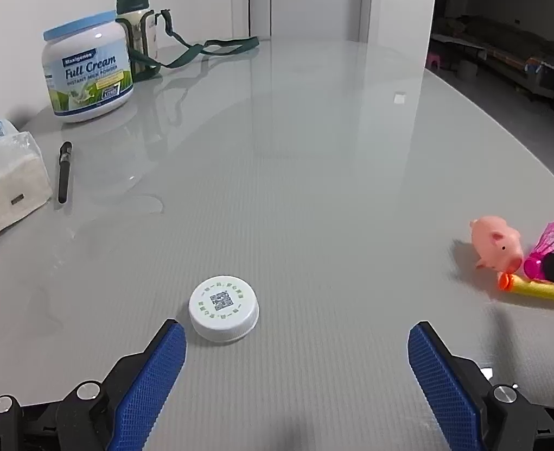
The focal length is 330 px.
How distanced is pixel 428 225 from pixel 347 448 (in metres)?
0.18

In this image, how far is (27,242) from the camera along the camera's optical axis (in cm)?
23.8

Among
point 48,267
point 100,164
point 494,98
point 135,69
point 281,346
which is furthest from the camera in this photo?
point 494,98

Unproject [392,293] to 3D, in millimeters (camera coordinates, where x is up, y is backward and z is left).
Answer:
(-43, -198, -73)

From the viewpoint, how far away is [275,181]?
0.958 feet

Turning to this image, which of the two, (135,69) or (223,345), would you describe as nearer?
(223,345)

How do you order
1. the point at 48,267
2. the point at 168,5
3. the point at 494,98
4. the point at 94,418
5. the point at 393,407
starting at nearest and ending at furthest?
the point at 94,418 < the point at 393,407 < the point at 48,267 < the point at 168,5 < the point at 494,98

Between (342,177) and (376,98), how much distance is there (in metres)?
0.25

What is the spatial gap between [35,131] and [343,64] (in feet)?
2.00

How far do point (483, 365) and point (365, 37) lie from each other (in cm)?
224.6

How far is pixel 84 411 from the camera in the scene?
0.206 feet

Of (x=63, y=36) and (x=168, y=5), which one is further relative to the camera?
(x=168, y=5)

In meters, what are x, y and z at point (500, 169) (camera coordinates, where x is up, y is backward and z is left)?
(0.067, -0.320, -0.258)

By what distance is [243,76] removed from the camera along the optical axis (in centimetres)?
55.3

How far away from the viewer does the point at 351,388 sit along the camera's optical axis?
15.2 centimetres

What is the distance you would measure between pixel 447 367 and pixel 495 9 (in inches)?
273.29

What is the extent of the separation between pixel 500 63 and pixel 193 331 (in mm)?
5174

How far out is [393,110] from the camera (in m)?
0.43

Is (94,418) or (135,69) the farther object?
(135,69)

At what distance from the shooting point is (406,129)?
386 mm

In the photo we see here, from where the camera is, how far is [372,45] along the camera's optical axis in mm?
861

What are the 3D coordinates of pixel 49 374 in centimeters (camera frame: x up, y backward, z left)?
(-8.7, -15.2, 13.9)

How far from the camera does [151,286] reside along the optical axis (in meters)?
0.21
